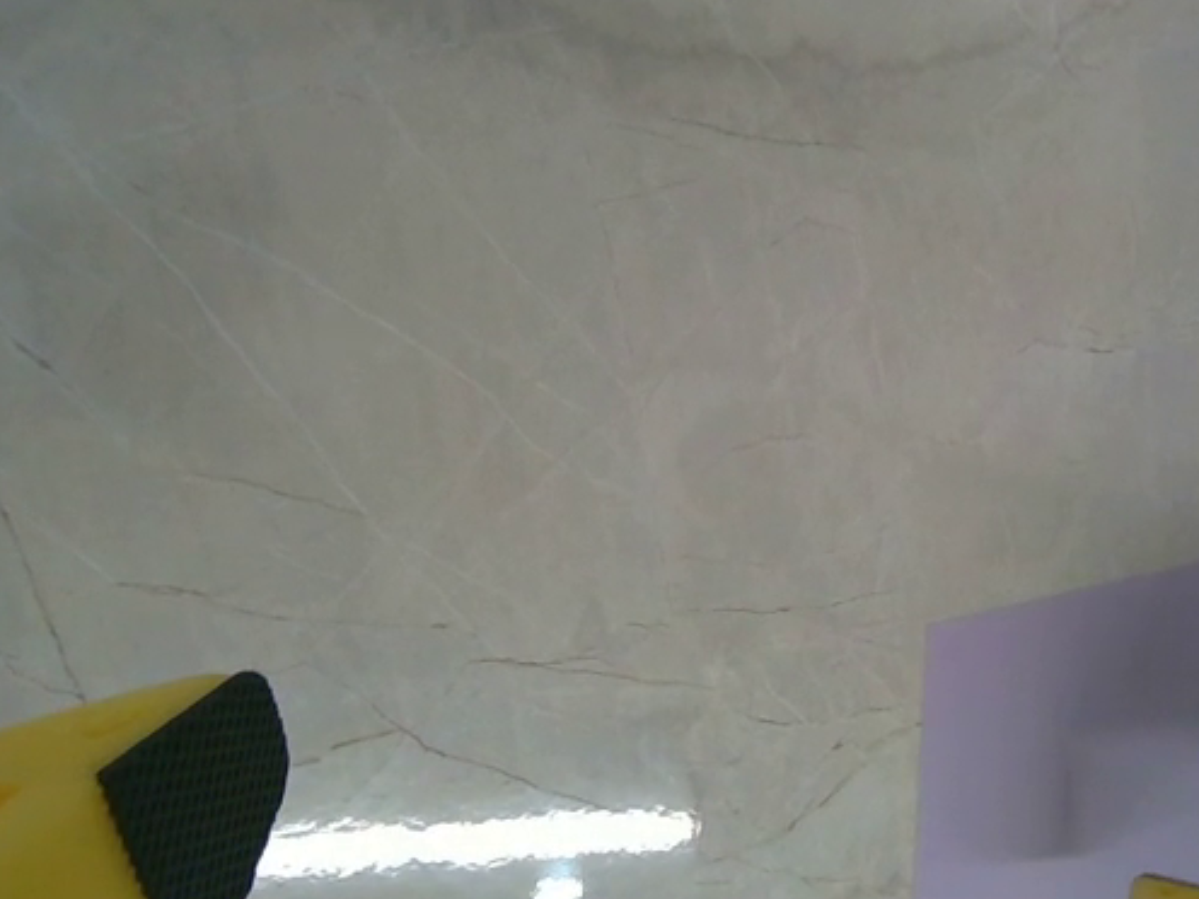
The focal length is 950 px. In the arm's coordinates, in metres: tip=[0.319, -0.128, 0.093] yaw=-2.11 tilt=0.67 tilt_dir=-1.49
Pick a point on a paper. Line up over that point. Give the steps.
Paper: pixel (1134, 711)
Where the gripper would land: (490, 547)
Offset right in the picture ≈ 0.171 m
Offset up in the picture ≈ -0.072 m
Picture right, in the arm's axes = (cos(yaw), sin(yaw)) = (cos(-2.11), sin(-2.11)) = (-0.513, -0.858)
Picture up, in the arm's axes = (-sin(yaw), cos(yaw)) = (0.858, -0.513)
Move = offset right · picture right + offset up · picture up = 0.171 · (-0.513, -0.858) + (-0.072) · (0.858, -0.513) = (-0.149, -0.110) m
Goal = tip + move = (0.319, -0.128) + (-0.149, -0.110) = (0.170, -0.238) m
Distance to move = √((-0.149)² + (-0.110)²) = 0.185 m
Lined up to begin with (within 0.02 m)? 0.185 ≥ 0.02, so no
